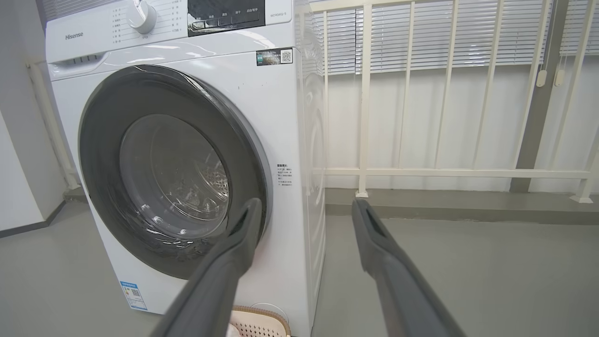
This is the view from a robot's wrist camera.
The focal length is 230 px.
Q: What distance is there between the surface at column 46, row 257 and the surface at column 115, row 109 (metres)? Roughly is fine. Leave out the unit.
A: 1.18
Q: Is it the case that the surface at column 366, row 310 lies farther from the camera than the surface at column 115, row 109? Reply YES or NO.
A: YES
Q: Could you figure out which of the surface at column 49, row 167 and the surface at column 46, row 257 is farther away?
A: surface at column 49, row 167
